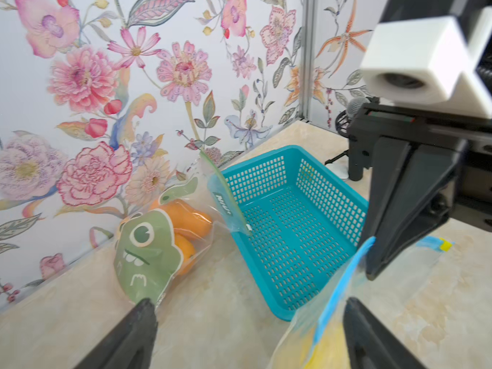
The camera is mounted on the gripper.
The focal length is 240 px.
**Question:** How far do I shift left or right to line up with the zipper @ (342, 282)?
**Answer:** 4.8 cm to the right

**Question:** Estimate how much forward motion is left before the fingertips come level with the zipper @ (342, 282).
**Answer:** 2.8 cm

